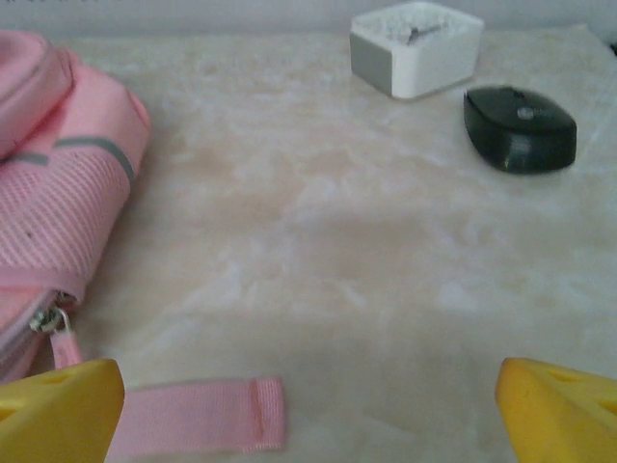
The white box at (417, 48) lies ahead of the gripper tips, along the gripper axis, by 9.4 inches.
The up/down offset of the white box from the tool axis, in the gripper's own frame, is 3.0 inches up.
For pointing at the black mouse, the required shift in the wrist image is up.
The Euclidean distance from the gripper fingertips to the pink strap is 3.4 inches.
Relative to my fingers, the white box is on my right.
